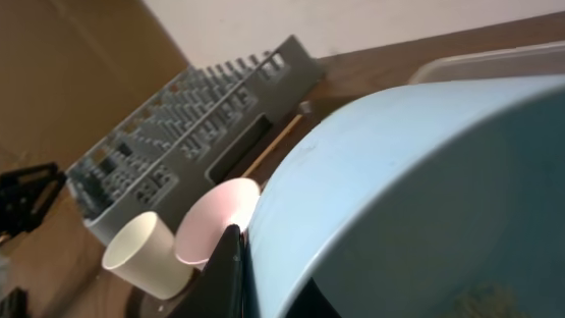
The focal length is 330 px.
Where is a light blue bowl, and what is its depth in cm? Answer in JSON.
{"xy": [374, 176], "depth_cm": 6.2}
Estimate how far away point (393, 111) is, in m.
0.079
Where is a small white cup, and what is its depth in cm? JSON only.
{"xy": [138, 258], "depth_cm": 34.7}
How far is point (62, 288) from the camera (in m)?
0.580
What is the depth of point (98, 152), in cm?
87.7
